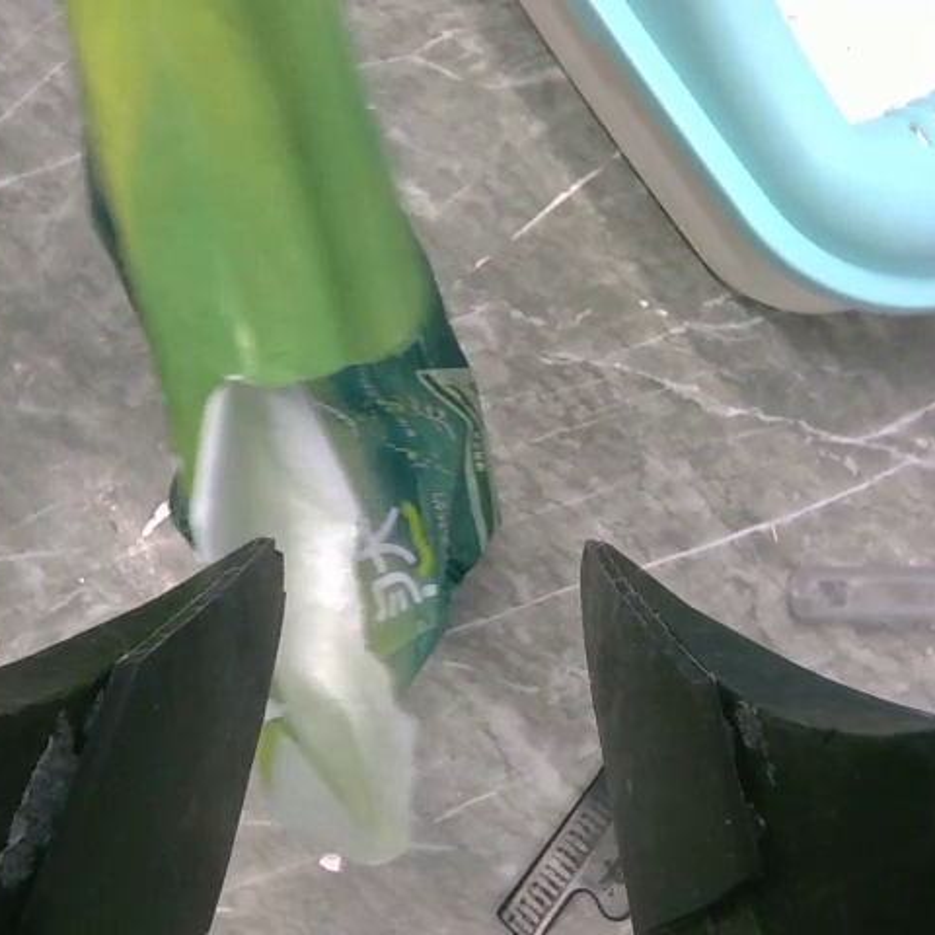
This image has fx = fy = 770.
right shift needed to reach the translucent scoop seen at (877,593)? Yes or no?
yes
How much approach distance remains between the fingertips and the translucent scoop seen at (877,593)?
It's 112 millimeters.
